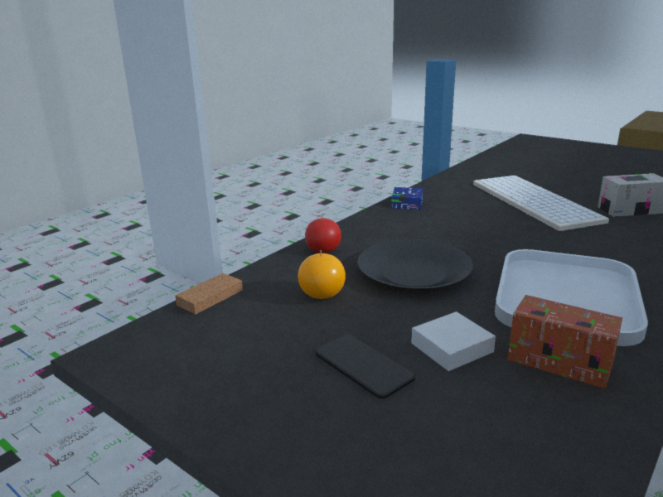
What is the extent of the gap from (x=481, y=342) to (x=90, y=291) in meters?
2.378

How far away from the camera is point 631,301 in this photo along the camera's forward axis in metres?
0.943

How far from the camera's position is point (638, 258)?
1.100m

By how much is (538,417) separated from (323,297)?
1.304 feet

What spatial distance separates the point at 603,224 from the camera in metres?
1.262

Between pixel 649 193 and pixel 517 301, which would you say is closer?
pixel 517 301

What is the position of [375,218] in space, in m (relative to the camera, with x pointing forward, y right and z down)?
(1.331, 0.104, -0.071)

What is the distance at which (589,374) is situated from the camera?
0.745m

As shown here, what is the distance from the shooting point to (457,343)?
79.6 centimetres

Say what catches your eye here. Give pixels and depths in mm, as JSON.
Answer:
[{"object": "tray", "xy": [573, 287], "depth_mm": 990}, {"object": "box", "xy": [209, 293], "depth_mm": 964}]

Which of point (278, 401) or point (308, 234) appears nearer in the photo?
point (278, 401)

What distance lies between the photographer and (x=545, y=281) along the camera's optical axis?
1015 millimetres

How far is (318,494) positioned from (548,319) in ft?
1.250

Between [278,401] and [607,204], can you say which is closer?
[278,401]

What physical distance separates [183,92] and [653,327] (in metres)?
2.029

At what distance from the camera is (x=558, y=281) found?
1014 mm

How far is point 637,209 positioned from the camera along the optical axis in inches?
51.32

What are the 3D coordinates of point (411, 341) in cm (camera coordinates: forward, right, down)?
(85.3, 12.1, 14.1)
